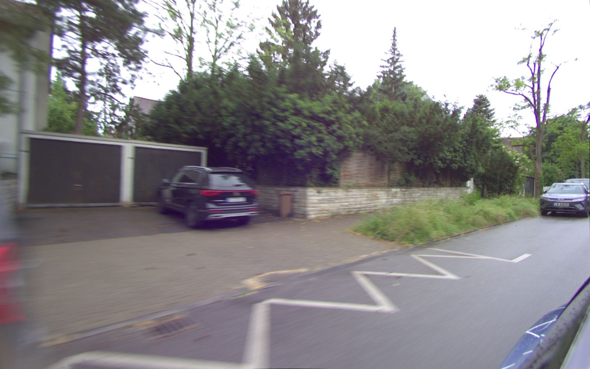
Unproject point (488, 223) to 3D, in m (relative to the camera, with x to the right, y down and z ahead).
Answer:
(7.16, 1.47, 11.07)

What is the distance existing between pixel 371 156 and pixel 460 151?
6.99m

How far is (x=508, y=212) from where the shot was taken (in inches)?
478

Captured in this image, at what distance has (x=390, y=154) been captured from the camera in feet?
44.9

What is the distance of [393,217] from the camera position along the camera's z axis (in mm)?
9312

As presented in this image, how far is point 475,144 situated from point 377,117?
24.6 feet

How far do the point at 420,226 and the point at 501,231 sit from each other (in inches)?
137

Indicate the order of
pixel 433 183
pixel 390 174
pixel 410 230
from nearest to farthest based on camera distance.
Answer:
pixel 410 230 < pixel 390 174 < pixel 433 183

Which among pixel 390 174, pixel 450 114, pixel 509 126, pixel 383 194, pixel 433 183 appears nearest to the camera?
pixel 383 194

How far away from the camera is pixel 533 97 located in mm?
23718

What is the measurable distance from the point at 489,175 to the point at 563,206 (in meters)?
11.1

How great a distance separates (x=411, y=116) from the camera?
17113 millimetres

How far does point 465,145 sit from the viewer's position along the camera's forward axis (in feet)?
57.5

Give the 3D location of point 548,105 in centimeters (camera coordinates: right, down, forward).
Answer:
(1708, -480, 2023)

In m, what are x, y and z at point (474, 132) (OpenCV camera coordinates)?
(10.51, -2.65, 17.44)

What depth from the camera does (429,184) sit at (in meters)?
17.5

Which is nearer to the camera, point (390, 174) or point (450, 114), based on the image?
point (390, 174)

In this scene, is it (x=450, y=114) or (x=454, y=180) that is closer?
(x=450, y=114)

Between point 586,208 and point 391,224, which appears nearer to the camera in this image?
point 391,224

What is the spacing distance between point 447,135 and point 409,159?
2.25 metres

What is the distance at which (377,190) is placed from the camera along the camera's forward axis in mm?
13634

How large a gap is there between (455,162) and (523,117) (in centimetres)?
957

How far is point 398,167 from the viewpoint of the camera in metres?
15.5
